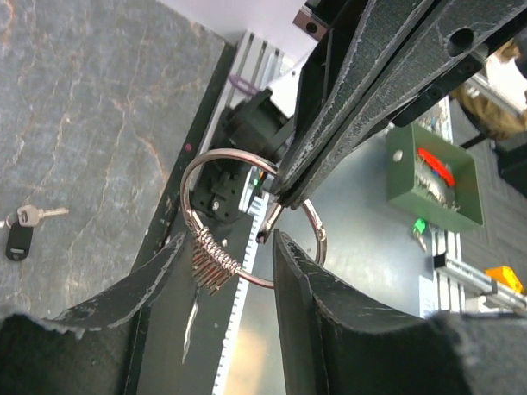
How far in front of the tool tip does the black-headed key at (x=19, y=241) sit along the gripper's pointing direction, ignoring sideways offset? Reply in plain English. In the pointing direction, the distance still to close between the jaws and the black-headed key at (x=19, y=241) is 135 millimeters.
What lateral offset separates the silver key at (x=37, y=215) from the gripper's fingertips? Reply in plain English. I need to move sideways to line up with the silver key at (x=37, y=215), and the move is 225 millimeters left.
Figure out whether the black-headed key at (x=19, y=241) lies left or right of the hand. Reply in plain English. The black-headed key at (x=19, y=241) is positioned to the gripper's left.
